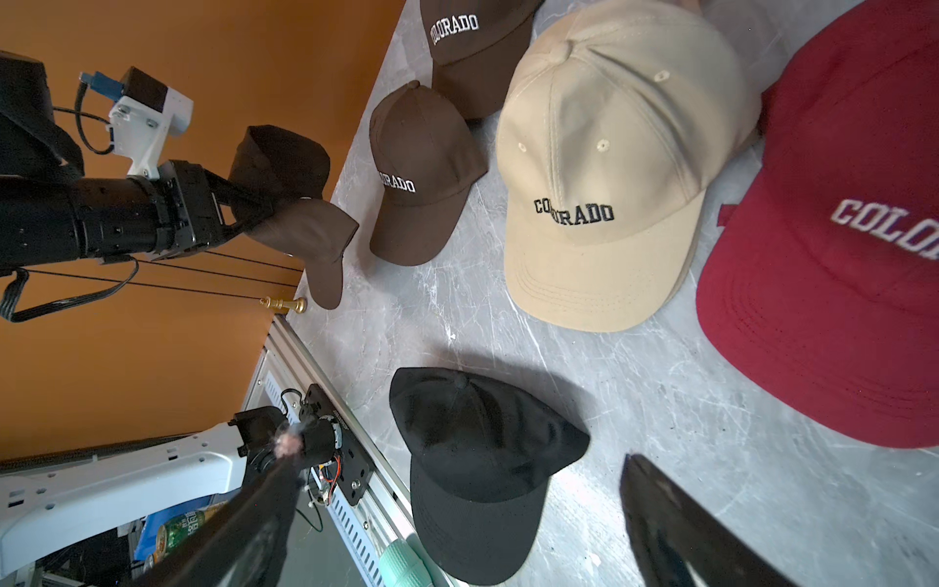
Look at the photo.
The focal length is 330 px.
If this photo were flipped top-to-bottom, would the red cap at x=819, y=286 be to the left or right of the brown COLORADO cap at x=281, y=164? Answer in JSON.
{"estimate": "right"}
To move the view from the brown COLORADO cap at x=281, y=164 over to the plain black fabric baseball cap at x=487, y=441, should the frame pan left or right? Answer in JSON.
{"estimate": "right"}
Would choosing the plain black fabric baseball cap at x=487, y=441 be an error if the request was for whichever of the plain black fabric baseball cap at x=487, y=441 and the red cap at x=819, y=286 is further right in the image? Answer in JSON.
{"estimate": "yes"}
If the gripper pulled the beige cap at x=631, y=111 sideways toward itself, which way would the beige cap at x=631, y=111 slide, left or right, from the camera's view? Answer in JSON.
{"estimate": "left"}
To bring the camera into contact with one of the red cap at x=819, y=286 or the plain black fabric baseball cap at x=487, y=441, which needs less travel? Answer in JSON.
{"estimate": "the red cap"}
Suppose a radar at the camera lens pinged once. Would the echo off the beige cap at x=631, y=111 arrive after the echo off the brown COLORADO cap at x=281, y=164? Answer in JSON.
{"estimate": "no"}
